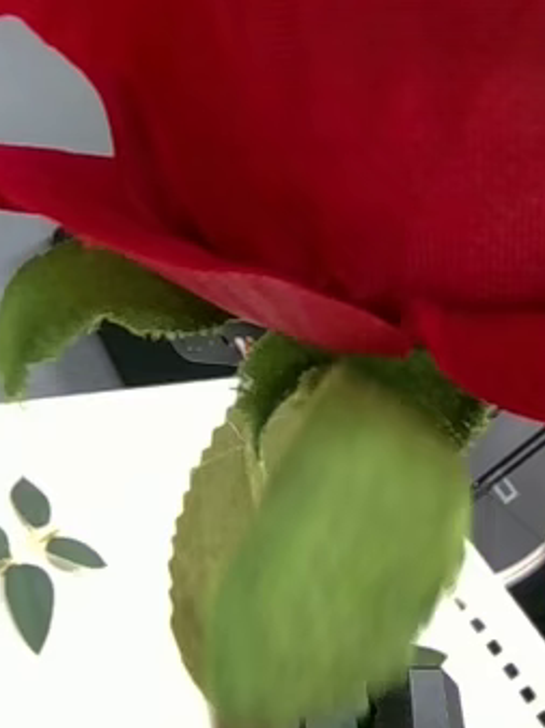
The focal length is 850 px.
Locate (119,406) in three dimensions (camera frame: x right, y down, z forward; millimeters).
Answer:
(-134, 35, 781)

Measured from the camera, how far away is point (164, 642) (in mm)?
638

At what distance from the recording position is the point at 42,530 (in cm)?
61.8

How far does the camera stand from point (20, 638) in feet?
1.83

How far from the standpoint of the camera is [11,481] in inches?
25.04

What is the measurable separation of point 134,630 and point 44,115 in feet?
8.47

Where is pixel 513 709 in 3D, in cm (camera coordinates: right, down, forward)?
(22.4, 31.9, 79.9)

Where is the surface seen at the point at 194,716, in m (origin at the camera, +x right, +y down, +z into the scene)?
(-0.051, 0.238, 0.613)

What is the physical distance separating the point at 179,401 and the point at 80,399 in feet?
0.42

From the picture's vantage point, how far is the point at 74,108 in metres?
3.10

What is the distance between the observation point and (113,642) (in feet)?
1.99

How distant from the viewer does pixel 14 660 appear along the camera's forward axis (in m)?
0.55

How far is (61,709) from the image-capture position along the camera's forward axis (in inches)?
21.51

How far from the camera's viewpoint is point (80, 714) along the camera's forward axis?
55.5 cm
